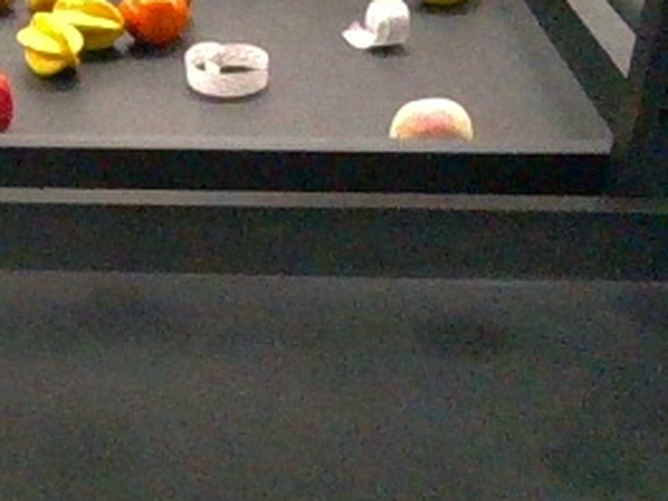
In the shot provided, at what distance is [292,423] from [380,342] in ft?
0.39

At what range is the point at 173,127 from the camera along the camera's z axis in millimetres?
1073

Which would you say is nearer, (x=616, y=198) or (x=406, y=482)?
(x=406, y=482)

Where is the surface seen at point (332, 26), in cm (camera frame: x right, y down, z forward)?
(-0.3, -29.9, 134.4)

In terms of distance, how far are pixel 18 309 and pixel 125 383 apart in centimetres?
12.8

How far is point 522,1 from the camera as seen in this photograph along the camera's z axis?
57.38 inches

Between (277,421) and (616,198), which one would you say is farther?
(616,198)

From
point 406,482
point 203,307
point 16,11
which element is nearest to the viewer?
point 406,482

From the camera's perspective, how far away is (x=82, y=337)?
2.530 feet

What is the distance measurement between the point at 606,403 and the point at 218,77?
1.927ft

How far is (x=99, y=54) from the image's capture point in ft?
4.02

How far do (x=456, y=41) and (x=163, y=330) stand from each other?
69.0 cm

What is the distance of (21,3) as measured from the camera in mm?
1374

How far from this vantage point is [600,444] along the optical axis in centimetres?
72.7

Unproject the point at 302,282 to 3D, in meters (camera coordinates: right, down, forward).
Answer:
(-0.028, 0.026, 0.856)

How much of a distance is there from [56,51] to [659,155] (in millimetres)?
675

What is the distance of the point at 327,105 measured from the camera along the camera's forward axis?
3.747ft

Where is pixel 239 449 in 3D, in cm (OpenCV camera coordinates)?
(-6.5, 13.4, 68.9)

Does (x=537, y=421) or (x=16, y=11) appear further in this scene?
(x=16, y=11)

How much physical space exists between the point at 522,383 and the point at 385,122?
42.1 centimetres

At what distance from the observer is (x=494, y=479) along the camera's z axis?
2.261 ft

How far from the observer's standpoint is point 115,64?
47.44 inches

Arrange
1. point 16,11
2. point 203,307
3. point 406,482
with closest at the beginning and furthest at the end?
point 406,482 < point 203,307 < point 16,11
